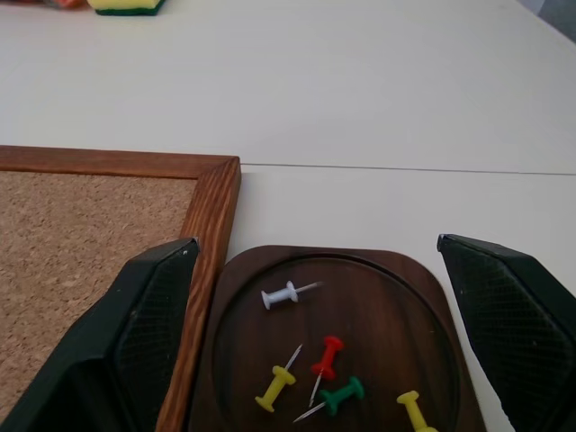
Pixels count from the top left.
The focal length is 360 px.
Need depth of the spot at x=416, y=325 from the camera. No need to be exact. Spell it out. Answer: One hundred thirty-nine millimetres
Need depth of the spot at x=553, y=376 from the camera. No need to be exact. Spell it out. Answer: Sixty millimetres
Need depth of the spot at x=299, y=251 from the camera. No need to be exact. Spell it out. Answer: One hundred fifty-four millimetres
Need depth of the spot at x=301, y=413 from the camera. No need to be exact. Spell it out. Answer: One hundred twenty millimetres
Need depth of the spot at x=261, y=403 from the camera. No need to be exact. Spell it out. Answer: One hundred seventeen millimetres
